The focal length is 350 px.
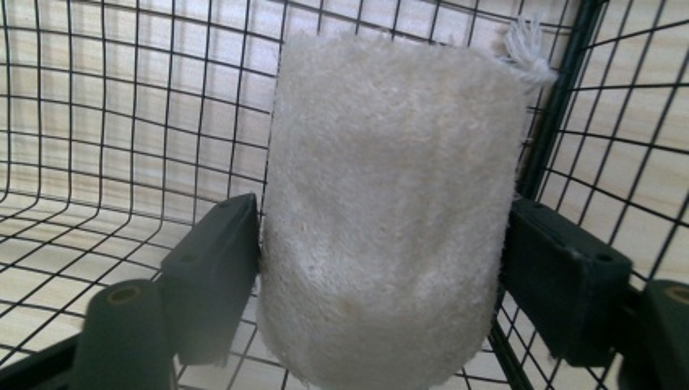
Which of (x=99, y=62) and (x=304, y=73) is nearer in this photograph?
(x=304, y=73)

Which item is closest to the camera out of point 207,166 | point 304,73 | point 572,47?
point 304,73

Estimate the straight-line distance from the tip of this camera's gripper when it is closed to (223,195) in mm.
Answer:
64

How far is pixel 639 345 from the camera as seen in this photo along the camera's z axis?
0.061m

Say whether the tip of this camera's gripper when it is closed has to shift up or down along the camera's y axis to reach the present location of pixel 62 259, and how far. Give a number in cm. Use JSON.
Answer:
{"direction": "down", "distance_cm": 2.2}

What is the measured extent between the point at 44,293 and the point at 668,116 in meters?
0.261

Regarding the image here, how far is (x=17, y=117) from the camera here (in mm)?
141

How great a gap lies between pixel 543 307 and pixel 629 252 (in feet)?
0.276

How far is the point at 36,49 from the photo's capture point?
132mm

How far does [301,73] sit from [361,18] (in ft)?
0.204

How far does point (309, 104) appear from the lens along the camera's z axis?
0.070m

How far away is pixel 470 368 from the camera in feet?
0.499

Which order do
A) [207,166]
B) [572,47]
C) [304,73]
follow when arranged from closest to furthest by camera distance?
[304,73]
[572,47]
[207,166]

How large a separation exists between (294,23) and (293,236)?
81mm

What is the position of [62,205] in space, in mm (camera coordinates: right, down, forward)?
(-119, 5, 148)

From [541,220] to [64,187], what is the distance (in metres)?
0.176

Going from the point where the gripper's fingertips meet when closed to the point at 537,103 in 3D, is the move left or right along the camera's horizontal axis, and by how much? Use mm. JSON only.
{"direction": "right", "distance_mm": 57}

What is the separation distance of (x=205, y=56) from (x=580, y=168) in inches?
5.54

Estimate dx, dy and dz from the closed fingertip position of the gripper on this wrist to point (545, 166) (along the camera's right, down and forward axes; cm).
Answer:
(6.3, -1.7, 1.3)

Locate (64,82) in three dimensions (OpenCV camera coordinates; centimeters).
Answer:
(-10.8, -4.3, 13.5)

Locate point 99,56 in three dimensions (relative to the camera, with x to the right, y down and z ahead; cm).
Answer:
(-9.1, -5.2, 13.1)

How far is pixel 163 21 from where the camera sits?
0.125 meters

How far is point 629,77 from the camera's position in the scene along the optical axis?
11.6cm

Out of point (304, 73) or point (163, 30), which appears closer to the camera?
point (304, 73)

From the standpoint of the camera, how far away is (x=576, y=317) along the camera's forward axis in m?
0.067

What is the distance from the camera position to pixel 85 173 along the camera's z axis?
142mm
